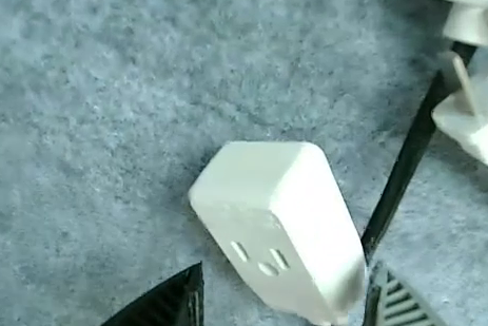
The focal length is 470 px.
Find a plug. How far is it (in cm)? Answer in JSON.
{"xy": [268, 200], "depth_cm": 10.0}
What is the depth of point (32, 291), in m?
0.15
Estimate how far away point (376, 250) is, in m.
0.14
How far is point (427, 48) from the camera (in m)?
0.11
